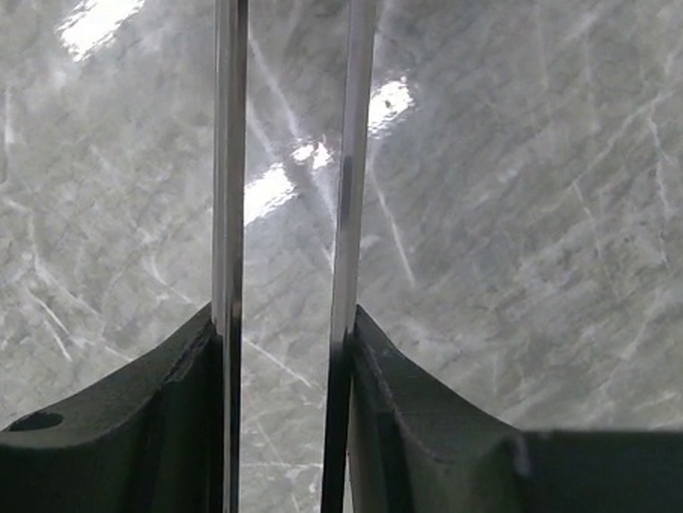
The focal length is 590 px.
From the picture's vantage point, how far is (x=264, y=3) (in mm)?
192

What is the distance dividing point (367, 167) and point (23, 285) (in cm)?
15.5

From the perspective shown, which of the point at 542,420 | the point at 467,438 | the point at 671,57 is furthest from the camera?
the point at 542,420

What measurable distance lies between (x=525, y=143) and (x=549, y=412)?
14.7cm

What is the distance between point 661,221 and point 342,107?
138mm

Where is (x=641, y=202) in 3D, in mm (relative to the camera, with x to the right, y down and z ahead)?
(119, -22, 238)

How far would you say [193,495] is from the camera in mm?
101

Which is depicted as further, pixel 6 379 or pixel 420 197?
pixel 6 379

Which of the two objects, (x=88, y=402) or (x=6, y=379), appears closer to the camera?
(x=88, y=402)

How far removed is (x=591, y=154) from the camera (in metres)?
0.226

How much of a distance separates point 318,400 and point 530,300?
110mm

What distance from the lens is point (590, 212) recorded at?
24.0 cm

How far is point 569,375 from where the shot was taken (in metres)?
0.286

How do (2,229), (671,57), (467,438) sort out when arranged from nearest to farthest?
(467,438)
(671,57)
(2,229)

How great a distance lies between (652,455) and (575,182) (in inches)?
8.46

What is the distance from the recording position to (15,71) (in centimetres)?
19.9

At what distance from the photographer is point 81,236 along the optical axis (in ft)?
0.771

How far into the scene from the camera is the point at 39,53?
19.6 centimetres

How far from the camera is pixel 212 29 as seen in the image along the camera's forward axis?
0.195m

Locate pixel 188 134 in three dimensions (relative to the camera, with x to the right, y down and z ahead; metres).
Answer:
(-0.057, -0.045, 0.215)

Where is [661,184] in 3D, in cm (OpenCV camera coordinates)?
(12.5, -2.8, 23.4)

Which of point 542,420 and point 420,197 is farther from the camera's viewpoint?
point 542,420

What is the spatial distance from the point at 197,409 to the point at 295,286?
0.494 feet
